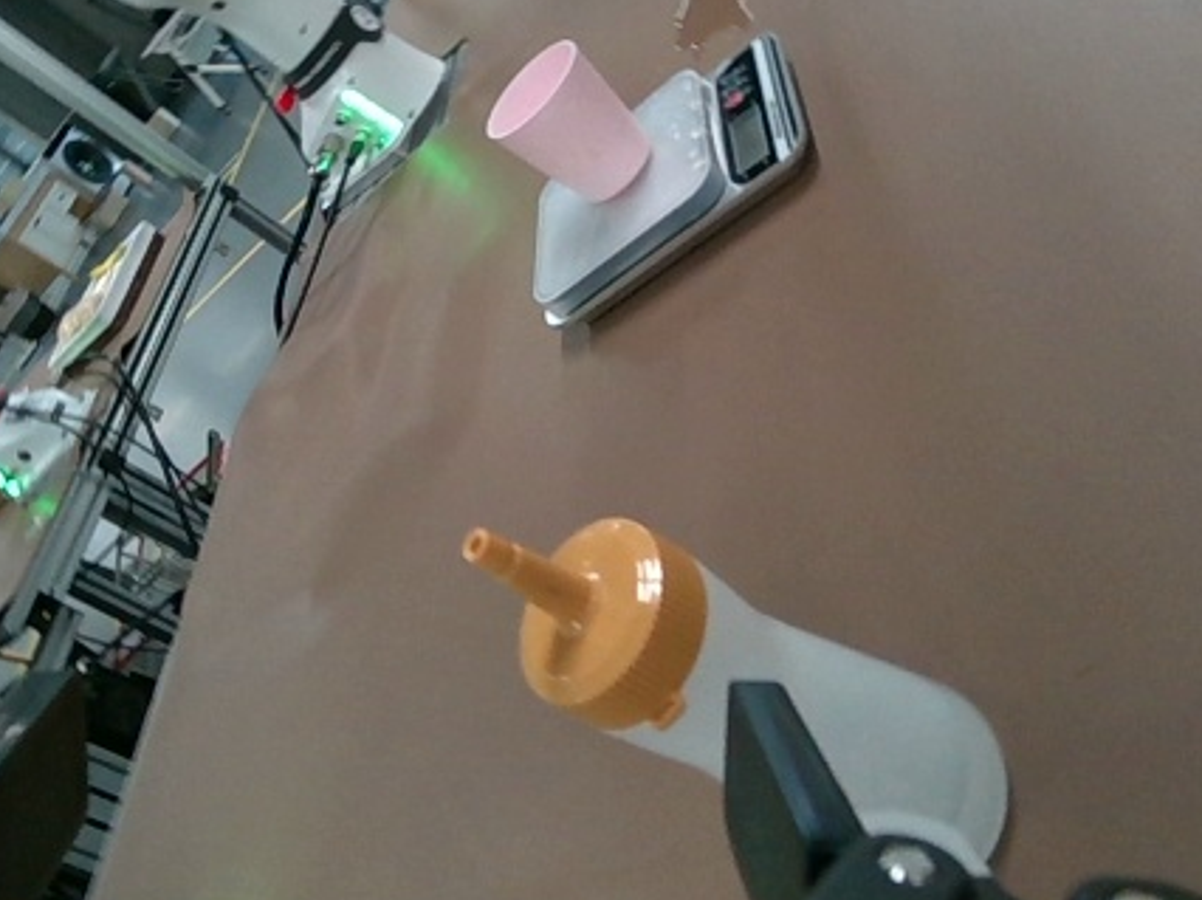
grip width for the pink cup at (557, 117) ... 2.5 inches
the small kitchen scale at (726, 131) depth ... 26.4 inches
the pink cup at (557, 117) long side ... 3.9 inches
closer: the nozzle at (545, 582) or the pink cup at (557, 117) ... the nozzle
